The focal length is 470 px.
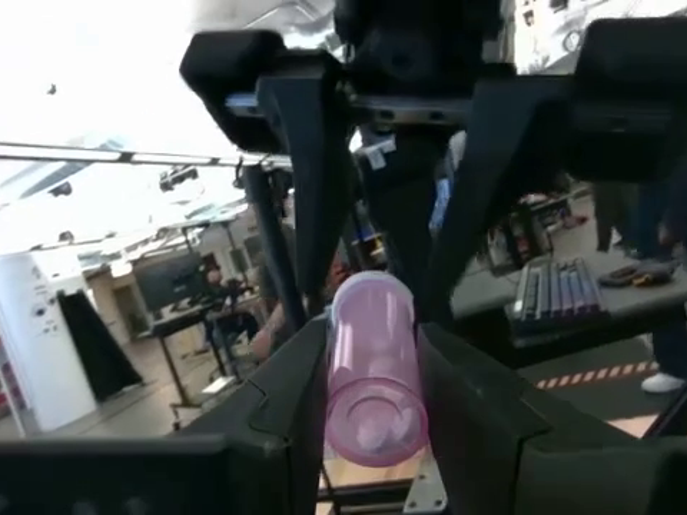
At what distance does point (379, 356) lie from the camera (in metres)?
0.101

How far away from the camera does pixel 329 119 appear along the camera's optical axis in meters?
0.170

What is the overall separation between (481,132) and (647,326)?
803mm

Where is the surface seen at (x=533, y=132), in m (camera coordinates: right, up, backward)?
(0.061, 0.040, -0.151)

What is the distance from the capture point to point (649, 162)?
0.163 metres

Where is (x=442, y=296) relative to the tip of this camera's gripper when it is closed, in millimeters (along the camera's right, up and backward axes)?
(23, 8, -34)

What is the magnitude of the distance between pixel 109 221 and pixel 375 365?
4.934m

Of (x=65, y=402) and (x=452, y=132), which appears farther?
(x=65, y=402)

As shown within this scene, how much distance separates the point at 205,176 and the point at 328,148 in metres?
4.604

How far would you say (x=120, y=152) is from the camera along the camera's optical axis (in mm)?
3724

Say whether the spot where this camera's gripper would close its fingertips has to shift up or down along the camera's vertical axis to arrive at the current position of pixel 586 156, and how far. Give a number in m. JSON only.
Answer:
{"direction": "up", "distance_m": 0.056}

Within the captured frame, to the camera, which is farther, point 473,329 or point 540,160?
point 473,329

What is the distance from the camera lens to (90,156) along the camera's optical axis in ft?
11.471

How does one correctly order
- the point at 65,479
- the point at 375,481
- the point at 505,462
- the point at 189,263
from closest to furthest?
the point at 65,479 < the point at 505,462 < the point at 375,481 < the point at 189,263

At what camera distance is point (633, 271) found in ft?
3.084

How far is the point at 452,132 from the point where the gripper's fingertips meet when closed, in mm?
111

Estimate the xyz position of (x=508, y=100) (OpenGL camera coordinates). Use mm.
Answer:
(51, 49, -145)

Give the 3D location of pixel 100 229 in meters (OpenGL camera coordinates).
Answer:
(-2.370, 0.274, -4.449)

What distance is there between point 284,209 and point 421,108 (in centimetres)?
76.0

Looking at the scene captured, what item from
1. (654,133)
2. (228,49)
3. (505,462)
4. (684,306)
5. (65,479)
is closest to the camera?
(65,479)

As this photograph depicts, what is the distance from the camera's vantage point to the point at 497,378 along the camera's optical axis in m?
0.076

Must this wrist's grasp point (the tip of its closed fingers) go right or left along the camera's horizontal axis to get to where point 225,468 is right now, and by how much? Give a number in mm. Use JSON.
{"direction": "left", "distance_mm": 16}

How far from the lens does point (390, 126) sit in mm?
190

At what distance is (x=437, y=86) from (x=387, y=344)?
0.365 ft

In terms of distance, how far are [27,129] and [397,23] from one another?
4025 mm

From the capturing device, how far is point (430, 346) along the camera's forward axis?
92 mm

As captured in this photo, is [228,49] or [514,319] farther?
[514,319]
